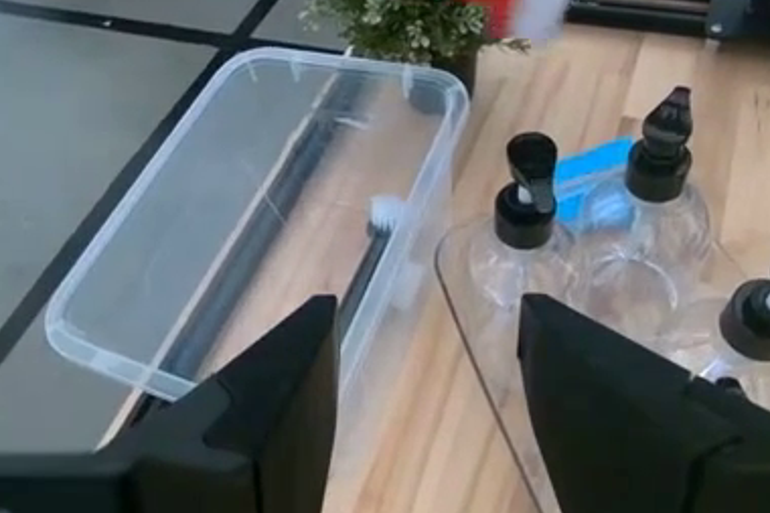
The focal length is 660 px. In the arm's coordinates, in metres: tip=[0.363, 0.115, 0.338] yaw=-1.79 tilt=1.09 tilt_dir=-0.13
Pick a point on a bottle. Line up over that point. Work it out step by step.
Bottle: at (645, 217)
Where the gripper would land: below the picture
Gap right in the picture ≈ 0.105 m
Gap up in the picture ≈ 0.174 m
Picture right, in the arm's axes = (cos(yaw), sin(yaw)) = (cos(-1.79), sin(-1.79)) = (-0.217, -0.976)
Picture up, in the arm's axes = (-sin(yaw), cos(yaw)) = (0.976, -0.217)
Move = gap right * picture right + gap up * picture up = 0.105 * (-0.217, -0.976) + 0.174 * (0.976, -0.217) = (0.147, -0.140) m
Goal = tip + move = (0.363, 0.115) + (0.147, -0.140) = (0.510, -0.025) m
Length of the move = sqrt(0.147^2 + (-0.140)^2) = 0.203 m
Already lined up (within 0.02 m)? 0.203 >= 0.02, so no
